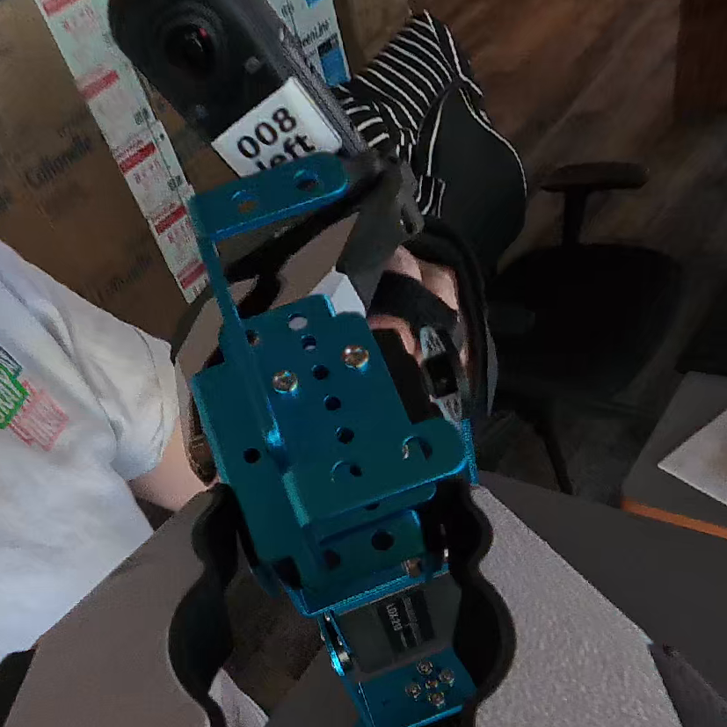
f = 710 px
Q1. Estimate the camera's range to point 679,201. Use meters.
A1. Looks like 2.86 metres.

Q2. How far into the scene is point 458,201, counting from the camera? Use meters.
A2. Approximately 1.65 metres.

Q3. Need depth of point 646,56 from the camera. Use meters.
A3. 4.03 metres, roughly.

